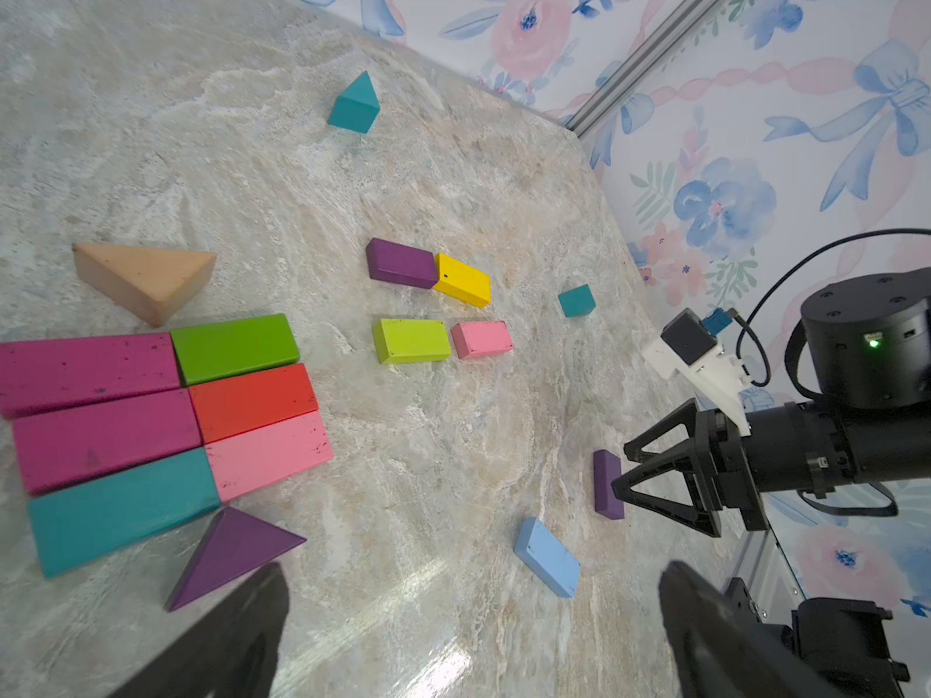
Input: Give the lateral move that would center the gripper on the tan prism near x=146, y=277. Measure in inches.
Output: Left 6.4 in
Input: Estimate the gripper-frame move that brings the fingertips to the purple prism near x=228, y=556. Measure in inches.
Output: Left 4.4 in, down 2.6 in, forward 2.2 in
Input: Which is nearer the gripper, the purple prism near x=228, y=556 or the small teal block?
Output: The purple prism
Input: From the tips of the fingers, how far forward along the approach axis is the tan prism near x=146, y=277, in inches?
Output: About 4.9 in
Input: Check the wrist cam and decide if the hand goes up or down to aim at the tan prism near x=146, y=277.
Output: Up
